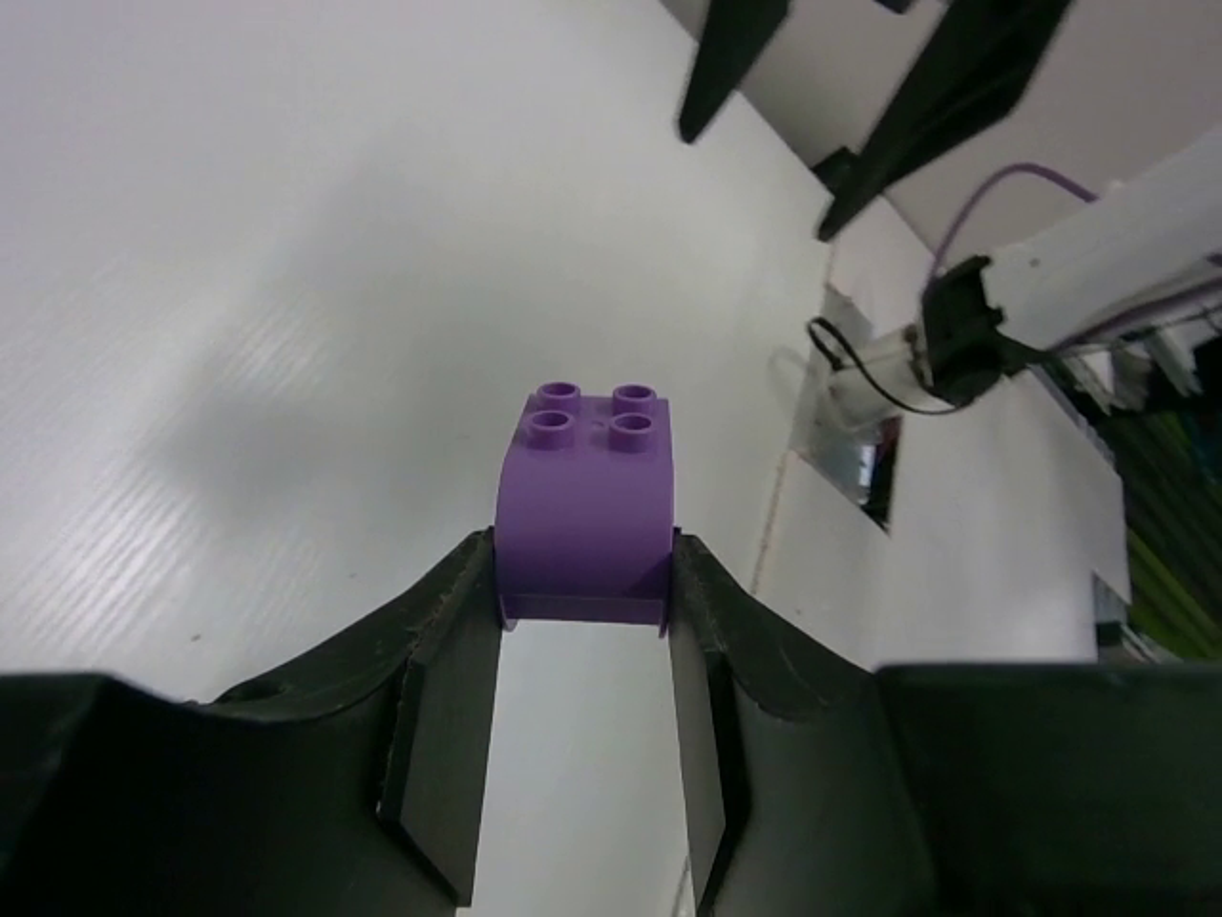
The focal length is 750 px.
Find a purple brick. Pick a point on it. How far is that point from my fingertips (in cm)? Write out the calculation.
Where the fingertips would meet: at (584, 552), depth ≈ 14.9 cm
Purple brick: at (583, 535), depth ≈ 13.9 cm
Ahead = object depth - fingertip depth = 13.9 - 14.9 = -1.0 cm
Right of the fingertips ≈ 0.0 cm
Down from the fingertips ≈ -0.4 cm
Distance = √(ahead² + right² + down²) = √((-1.0)² + 0.0² + (-0.4)²) = 1.1 cm
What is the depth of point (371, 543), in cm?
36.0
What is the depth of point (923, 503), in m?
0.688
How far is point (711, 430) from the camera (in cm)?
53.9
